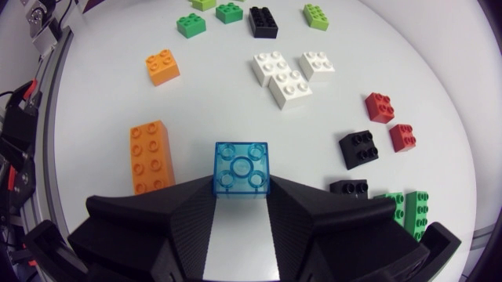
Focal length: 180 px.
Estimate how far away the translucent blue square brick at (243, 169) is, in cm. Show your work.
Real span ~ 3.3 cm
Endpoints: (214, 169), (268, 170)
Span in pixels = sqrt((268 - 214)**2 + (170 - 169)**2) = 54 px
Depth = focal length * real span / span in pixels = 180 * 3.3 / 54 = 11.0 cm
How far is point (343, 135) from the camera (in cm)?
16.7
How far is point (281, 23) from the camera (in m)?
0.25
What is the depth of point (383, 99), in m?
0.17
